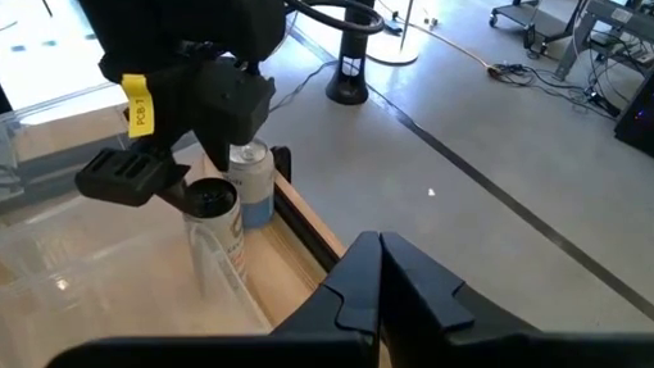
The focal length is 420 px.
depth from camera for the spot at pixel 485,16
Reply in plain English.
Roughly 343.1 cm from the viewpoint.
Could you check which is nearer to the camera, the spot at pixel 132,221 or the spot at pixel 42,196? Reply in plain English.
The nearer one is the spot at pixel 132,221.
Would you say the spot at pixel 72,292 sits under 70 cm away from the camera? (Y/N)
Y
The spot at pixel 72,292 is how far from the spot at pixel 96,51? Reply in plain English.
It comes to 245.4 cm.
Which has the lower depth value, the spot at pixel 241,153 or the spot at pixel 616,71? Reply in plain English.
I'd say the spot at pixel 241,153.
